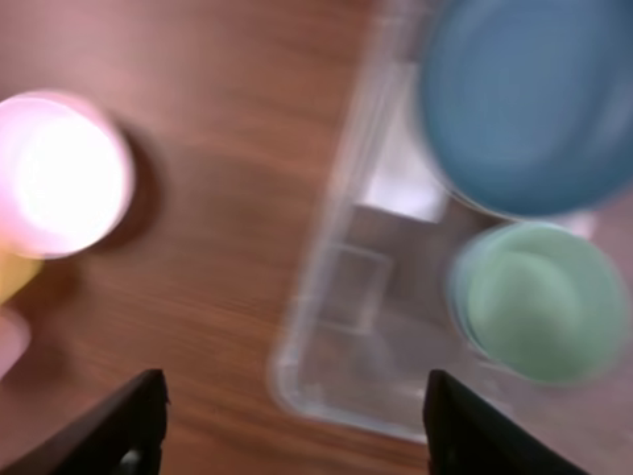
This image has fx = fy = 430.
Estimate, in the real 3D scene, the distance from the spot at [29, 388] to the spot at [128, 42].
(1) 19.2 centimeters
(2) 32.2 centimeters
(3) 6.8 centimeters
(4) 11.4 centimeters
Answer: 2
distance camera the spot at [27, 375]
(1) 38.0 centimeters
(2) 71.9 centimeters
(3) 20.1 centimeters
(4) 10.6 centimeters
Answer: 1
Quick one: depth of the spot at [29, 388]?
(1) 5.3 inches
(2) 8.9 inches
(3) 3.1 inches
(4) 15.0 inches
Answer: 4
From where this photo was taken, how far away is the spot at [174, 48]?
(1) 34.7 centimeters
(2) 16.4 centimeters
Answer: 1
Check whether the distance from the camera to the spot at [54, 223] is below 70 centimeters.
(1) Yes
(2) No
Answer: 1
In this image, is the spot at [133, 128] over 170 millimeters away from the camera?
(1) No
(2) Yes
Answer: 2
